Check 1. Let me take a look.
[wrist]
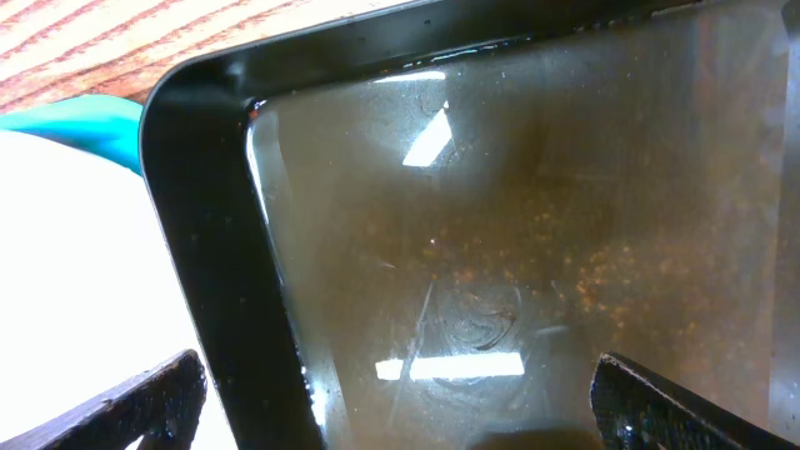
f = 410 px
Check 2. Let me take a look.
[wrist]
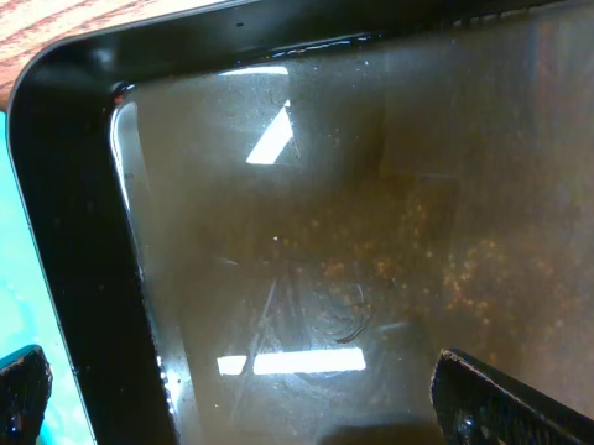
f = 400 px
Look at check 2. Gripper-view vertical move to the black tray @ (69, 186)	up
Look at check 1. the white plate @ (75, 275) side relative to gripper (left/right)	left
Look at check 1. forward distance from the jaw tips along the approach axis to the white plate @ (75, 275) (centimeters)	8
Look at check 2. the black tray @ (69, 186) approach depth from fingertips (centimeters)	5
